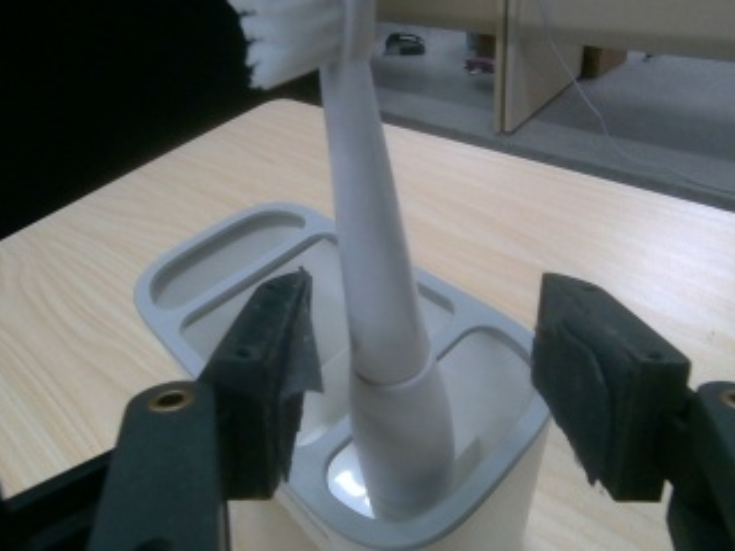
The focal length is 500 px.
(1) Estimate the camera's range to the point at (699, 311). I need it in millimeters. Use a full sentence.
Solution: The estimated depth of the point at (699, 311) from the camera is 284 millimeters.
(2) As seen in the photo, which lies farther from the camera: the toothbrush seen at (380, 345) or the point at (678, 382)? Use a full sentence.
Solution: Looking at the toothbrush seen at (380, 345) and the point at (678, 382), the one further back is the toothbrush seen at (380, 345).
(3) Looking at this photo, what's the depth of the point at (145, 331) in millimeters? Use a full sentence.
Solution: The camera depth at the point at (145, 331) is 334 millimeters.
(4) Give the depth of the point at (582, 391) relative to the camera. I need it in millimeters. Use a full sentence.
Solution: The point at (582, 391) lies at roughly 80 millimeters from the camera.
